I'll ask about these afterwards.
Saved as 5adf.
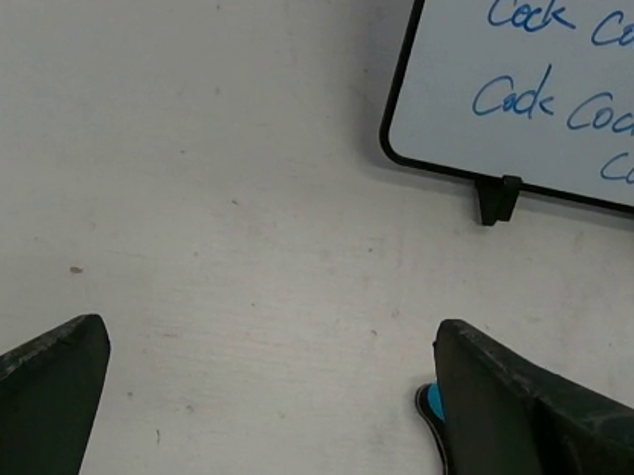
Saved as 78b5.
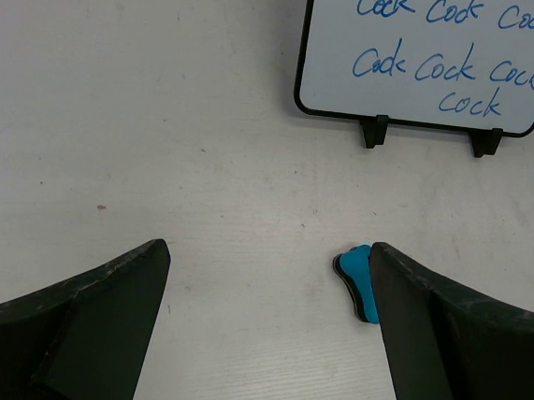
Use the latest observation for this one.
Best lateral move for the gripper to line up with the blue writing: right.
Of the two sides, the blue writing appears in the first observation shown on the right.
